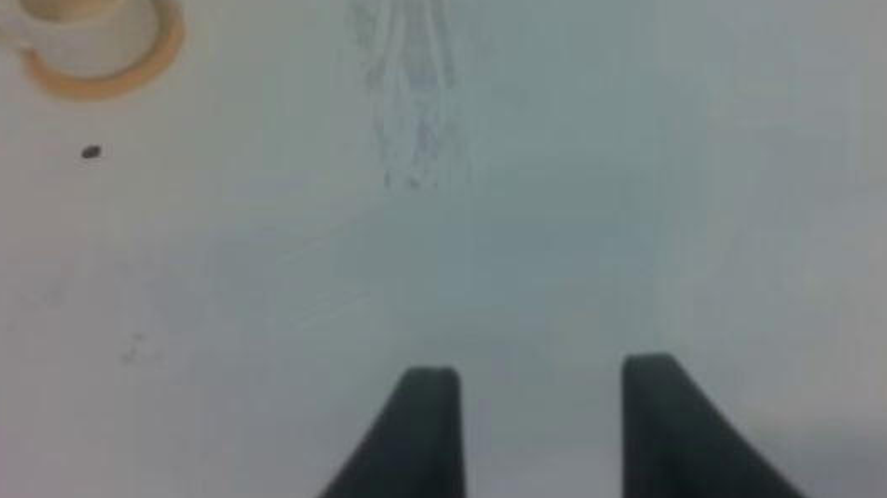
Q1. Determine the axial distance between the fingertips and the orange coaster at x=71, y=88.
A1. 34.7 centimeters

Q2. Lateral offset direction of the orange coaster at x=71, y=88 relative to the TCP: left or right?
A2. left

